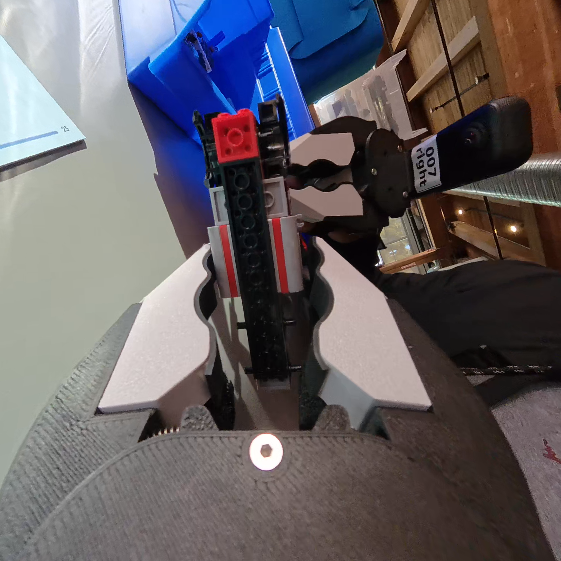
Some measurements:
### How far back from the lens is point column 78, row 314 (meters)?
0.104 meters.

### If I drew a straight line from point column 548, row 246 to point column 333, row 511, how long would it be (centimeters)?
463.0 centimeters.

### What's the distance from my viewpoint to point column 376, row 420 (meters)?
0.064 meters.

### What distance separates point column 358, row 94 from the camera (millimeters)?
1520 millimeters.

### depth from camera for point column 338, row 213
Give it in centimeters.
20.7 centimeters.

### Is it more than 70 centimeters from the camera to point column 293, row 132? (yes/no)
No.

